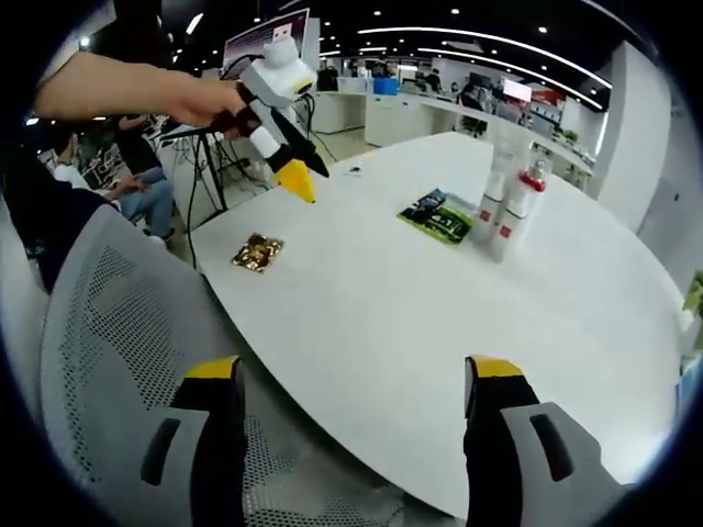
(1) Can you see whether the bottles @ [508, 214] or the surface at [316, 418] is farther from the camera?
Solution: The bottles @ [508, 214]
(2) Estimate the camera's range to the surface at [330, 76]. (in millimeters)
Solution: 2746 millimeters
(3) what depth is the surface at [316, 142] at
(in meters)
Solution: 3.084 meters
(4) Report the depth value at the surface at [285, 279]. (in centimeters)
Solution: 27.8 centimeters
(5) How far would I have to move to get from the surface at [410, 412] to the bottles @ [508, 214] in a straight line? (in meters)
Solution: 0.265 meters
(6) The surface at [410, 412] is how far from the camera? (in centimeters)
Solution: 16.9 centimeters
